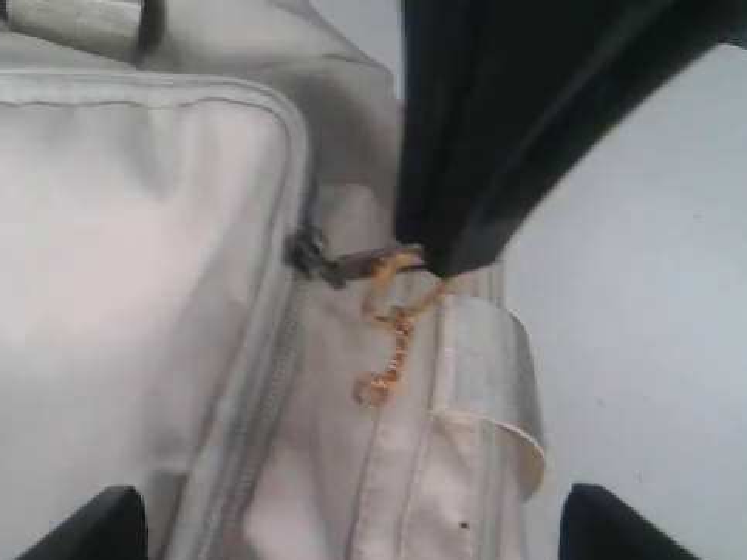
<question>If the hand keeps moving straight where it points, how far until the fingertips are level with the bag near (101, 246)? Answer in centimeters. A rough figure will do.</question>
<answer>13</answer>
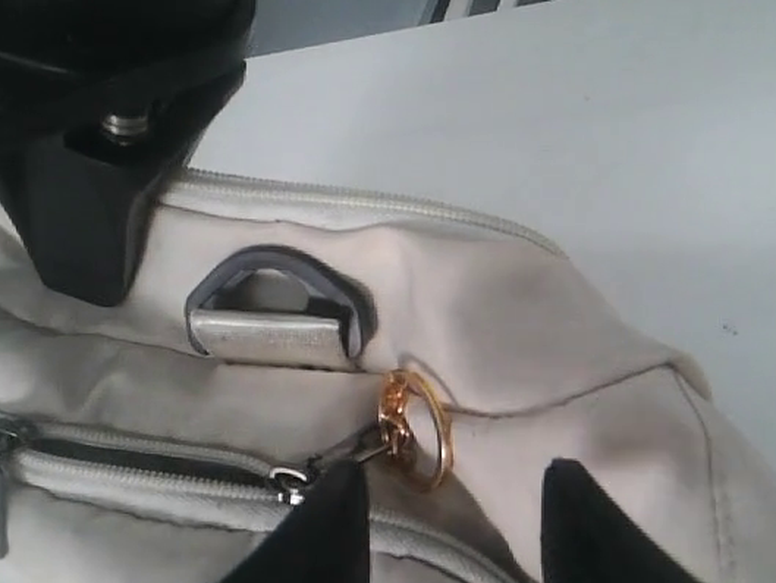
<question>If the hand keeps moving straight where it points, how far until the fingertips are level with the cream fabric near (544, 378)? Answer in centimeters. A rough figure will do.</question>
<answer>4</answer>
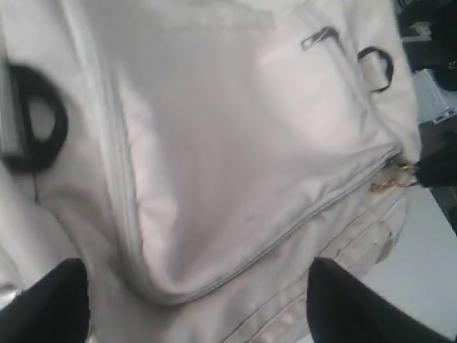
<question>If the hand keeps moving straight where it points, how far until the fingertips are level with the bag near (242, 143)? Answer in centimeters. A rough figure will do.</question>
<answer>25</answer>
